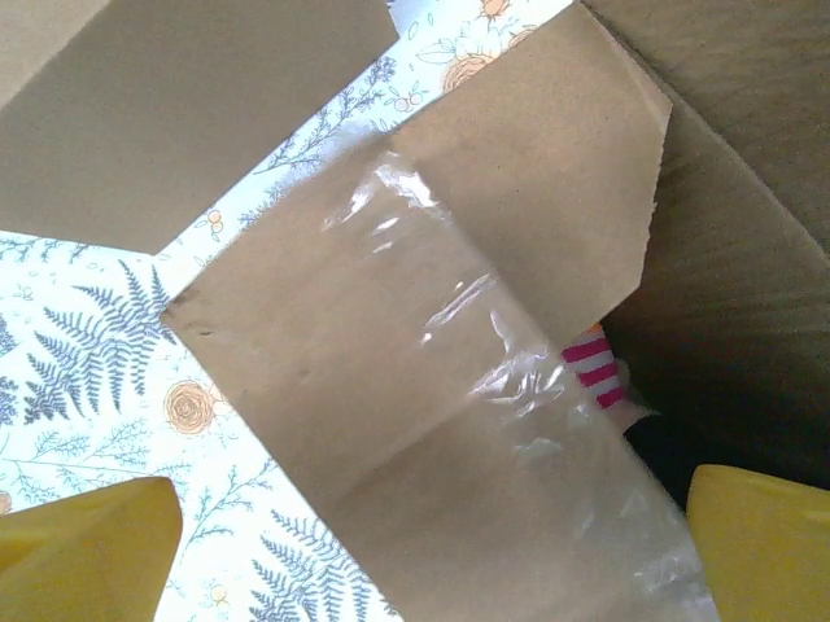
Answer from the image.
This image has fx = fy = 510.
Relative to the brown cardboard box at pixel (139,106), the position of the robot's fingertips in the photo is lower.
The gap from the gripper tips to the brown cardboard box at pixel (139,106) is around 22 centimeters.
